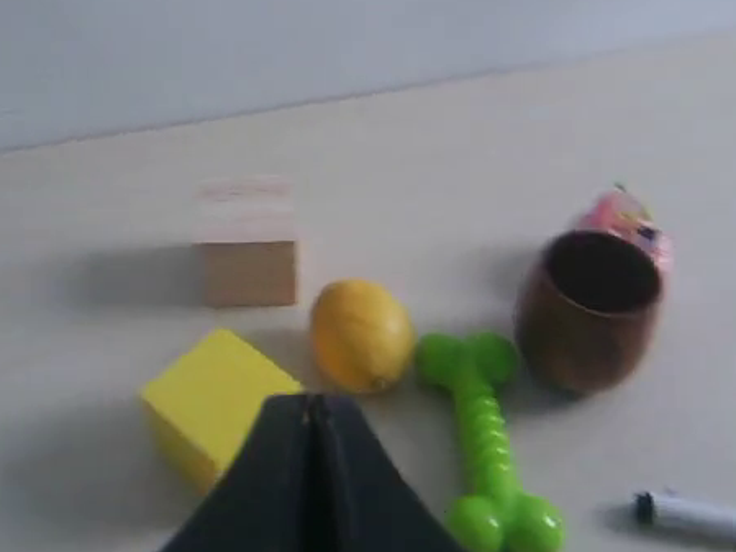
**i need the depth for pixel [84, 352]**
Around 19.3 in.

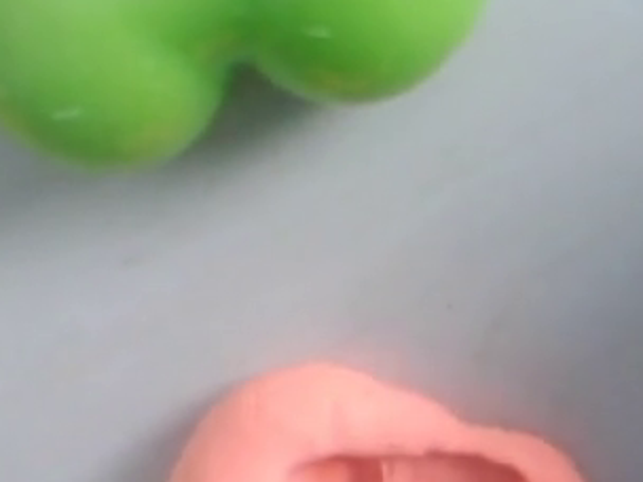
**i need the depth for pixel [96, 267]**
Around 5.5 in.

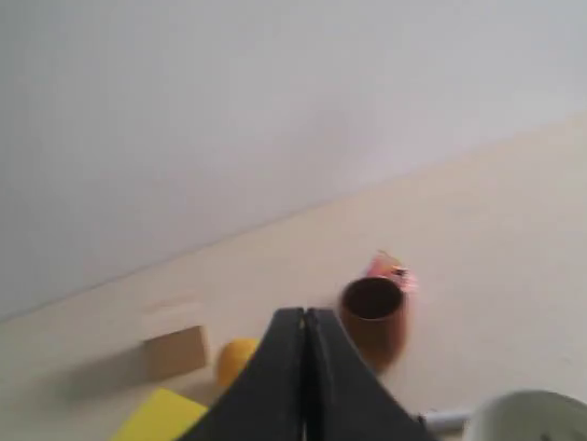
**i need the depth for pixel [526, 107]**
Around 35.4 in.

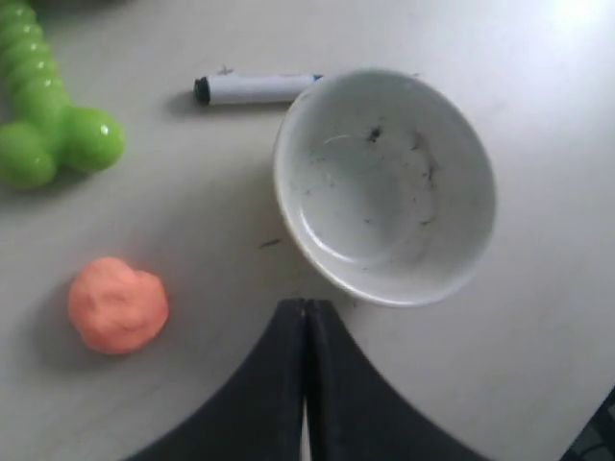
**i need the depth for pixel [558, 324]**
Around 12.6 in.

